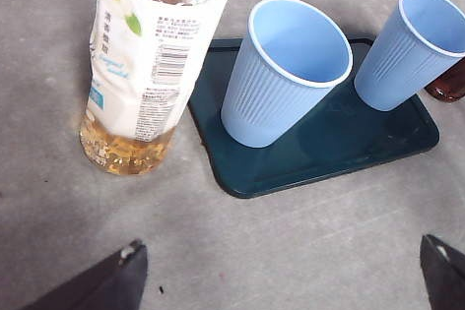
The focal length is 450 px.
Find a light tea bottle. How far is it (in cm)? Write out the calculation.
Pixel: (155, 44)
Endpoints: (91, 31), (209, 45)
Size in the image = √((209 - 91)² + (45 - 31)²) = 119 px
Actual size ≈ 6.2 cm
Depth = focal length × actual size / size in the image = 450 × 6.2 / 119 = 23.4 cm
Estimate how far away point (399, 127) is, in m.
0.48
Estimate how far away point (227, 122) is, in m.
0.38
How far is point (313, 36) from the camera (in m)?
0.36
